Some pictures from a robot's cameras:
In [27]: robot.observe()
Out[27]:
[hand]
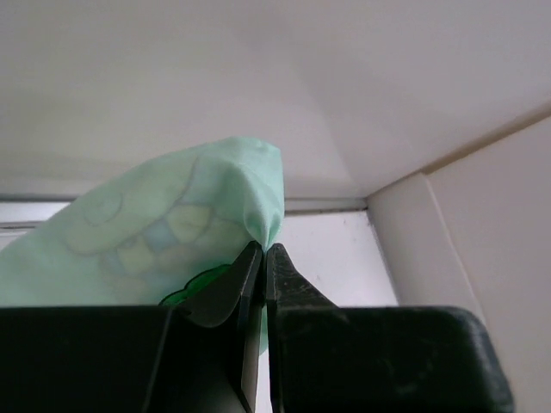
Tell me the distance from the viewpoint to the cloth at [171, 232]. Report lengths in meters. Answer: 0.173
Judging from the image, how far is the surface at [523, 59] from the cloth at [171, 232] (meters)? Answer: 0.429
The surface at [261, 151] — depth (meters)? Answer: 0.181
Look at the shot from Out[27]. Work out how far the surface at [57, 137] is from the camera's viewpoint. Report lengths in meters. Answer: 0.263
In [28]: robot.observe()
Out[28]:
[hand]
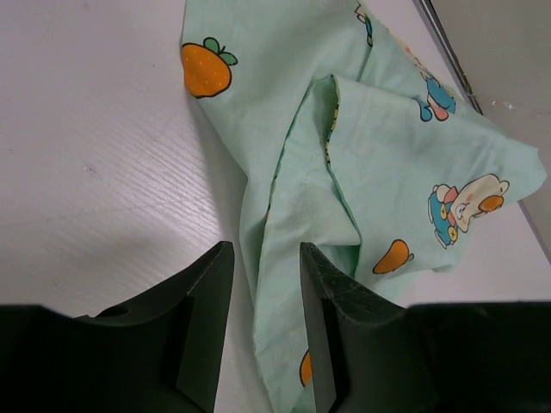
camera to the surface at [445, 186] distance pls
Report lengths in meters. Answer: 0.314
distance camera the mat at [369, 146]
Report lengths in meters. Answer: 0.248
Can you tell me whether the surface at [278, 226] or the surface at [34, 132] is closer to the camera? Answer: surface at [34, 132]
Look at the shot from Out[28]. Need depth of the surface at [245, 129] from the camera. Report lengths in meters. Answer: 0.189
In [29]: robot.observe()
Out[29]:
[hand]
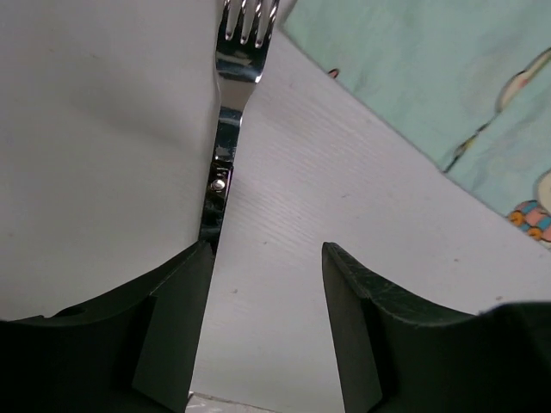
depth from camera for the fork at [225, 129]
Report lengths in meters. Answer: 0.172
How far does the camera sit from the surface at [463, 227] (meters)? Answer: 0.233
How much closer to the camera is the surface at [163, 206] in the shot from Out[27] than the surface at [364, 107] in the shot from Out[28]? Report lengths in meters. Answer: 0.043
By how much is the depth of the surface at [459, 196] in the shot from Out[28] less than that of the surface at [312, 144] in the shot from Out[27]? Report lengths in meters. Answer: 0.098
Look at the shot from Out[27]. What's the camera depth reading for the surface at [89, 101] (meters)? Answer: 0.234
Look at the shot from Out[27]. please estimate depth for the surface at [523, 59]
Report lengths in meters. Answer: 0.376
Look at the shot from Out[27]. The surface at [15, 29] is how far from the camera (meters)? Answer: 0.168
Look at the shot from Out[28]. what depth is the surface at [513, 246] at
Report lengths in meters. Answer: 0.508
